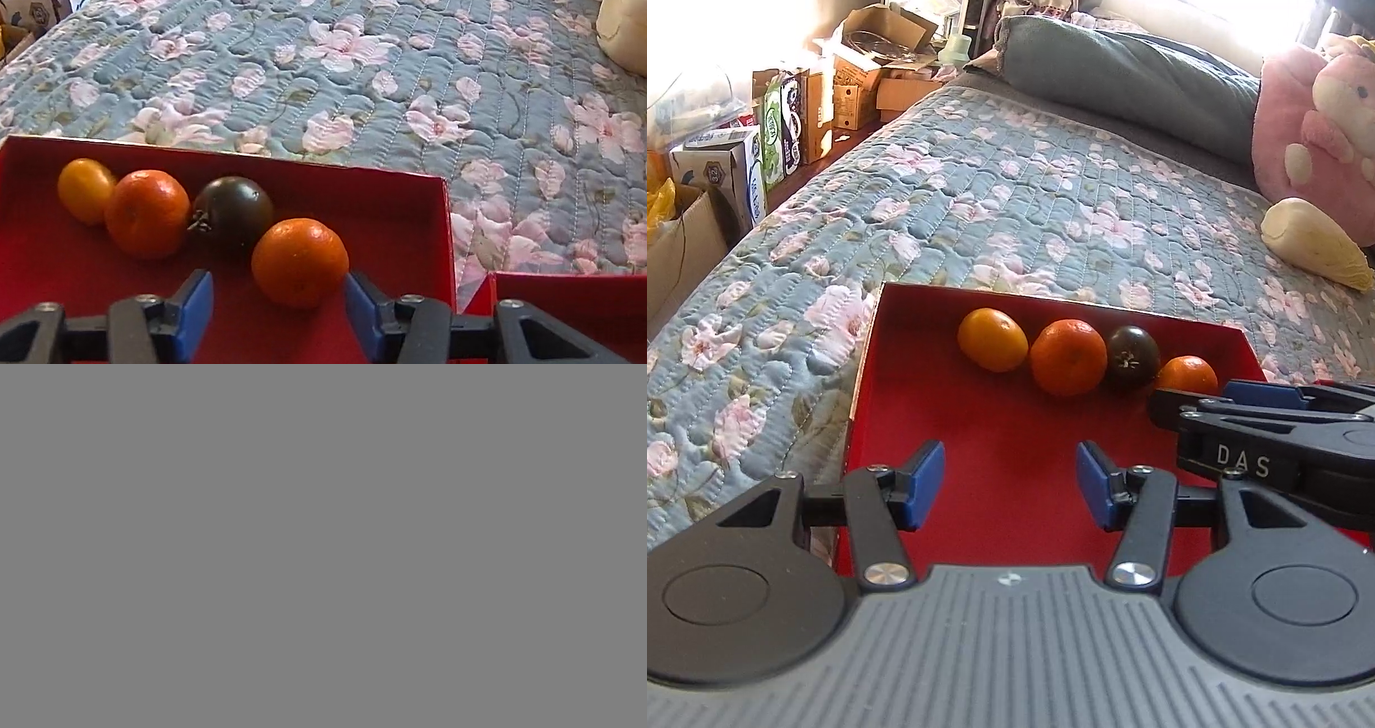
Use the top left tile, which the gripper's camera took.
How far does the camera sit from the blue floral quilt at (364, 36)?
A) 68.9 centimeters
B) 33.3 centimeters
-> B) 33.3 centimeters
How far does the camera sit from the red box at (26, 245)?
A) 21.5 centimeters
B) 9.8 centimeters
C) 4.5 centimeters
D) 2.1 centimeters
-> A) 21.5 centimeters
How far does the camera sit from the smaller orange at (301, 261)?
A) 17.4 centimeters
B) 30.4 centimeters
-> A) 17.4 centimeters
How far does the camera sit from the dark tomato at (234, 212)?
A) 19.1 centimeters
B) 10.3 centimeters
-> A) 19.1 centimeters
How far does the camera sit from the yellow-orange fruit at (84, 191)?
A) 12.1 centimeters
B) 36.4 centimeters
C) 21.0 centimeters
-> C) 21.0 centimeters
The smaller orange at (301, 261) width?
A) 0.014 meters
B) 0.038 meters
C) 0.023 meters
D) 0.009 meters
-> B) 0.038 meters
